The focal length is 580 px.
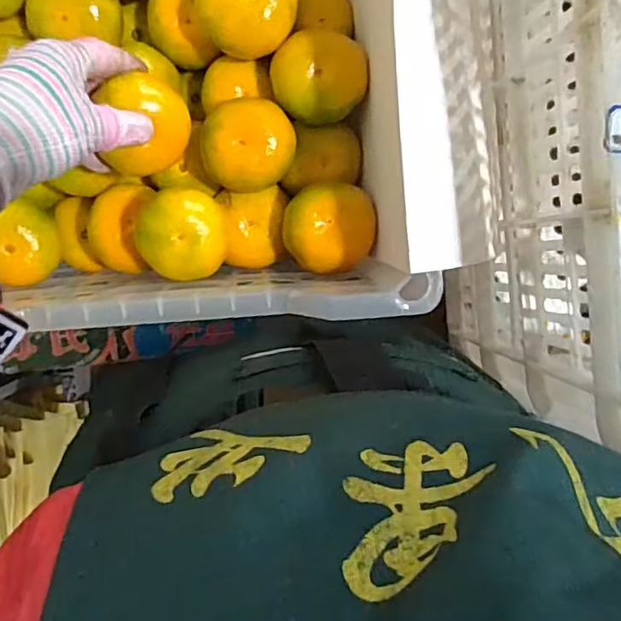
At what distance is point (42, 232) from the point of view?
0.45m

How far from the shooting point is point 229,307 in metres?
0.38

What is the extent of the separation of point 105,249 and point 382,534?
339 mm

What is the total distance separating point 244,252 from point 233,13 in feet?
0.55

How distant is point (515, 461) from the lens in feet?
0.58

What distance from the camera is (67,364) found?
568 mm

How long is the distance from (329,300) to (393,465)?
195mm

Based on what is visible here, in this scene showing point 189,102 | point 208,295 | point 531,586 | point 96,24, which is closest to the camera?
point 531,586

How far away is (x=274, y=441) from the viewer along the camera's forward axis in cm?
20.6

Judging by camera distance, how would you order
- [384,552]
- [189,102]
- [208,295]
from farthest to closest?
[189,102]
[208,295]
[384,552]

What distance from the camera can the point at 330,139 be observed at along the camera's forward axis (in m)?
0.44

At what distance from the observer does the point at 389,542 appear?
169mm

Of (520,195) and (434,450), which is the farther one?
(520,195)

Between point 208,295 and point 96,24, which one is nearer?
point 208,295

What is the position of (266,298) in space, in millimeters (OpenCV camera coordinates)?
(-29, -8, 379)

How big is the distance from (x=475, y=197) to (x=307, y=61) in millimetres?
149

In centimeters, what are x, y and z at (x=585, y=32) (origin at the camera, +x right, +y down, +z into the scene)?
(14.2, -14.4, 29.9)

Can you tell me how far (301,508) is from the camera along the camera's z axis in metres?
0.18

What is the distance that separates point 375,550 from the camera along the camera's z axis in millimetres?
167

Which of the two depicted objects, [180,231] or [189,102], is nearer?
[180,231]

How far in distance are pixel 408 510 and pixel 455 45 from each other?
31.3 centimetres

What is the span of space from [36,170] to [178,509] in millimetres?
198

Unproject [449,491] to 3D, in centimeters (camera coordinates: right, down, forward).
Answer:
(4.2, 5.5, 17.9)
